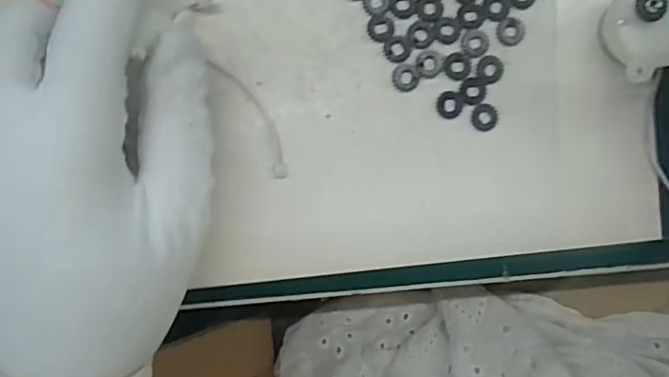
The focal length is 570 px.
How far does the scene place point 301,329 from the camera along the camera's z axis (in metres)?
0.386

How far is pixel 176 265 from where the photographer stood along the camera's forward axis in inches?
7.47

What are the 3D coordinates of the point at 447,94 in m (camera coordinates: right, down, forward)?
(0.043, -0.036, 0.220)

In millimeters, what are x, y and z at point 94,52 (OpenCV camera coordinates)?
(-73, -41, 173)

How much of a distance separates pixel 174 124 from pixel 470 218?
11.8 centimetres

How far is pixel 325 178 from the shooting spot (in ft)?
0.728

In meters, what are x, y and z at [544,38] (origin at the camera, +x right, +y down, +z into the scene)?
(0.081, -0.058, 0.220)

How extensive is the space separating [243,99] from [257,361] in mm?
223

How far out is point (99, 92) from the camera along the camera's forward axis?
0.569ft

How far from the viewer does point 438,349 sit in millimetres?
360

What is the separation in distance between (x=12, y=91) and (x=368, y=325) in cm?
27.2

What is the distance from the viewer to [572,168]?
0.740ft

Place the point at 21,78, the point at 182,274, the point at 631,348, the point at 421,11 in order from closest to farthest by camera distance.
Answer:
the point at 21,78 → the point at 182,274 → the point at 421,11 → the point at 631,348

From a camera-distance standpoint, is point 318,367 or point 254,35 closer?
point 254,35

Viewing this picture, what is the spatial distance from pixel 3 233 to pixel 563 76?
20.5 centimetres

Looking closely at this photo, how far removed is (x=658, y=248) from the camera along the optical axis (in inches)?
9.02

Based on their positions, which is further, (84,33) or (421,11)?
(421,11)

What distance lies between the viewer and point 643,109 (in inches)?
8.79

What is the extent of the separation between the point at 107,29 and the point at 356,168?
0.328 feet

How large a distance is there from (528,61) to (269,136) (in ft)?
0.344

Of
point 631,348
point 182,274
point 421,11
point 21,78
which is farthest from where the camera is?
point 631,348

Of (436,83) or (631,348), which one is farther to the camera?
(631,348)

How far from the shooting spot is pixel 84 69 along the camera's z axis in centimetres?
17.2
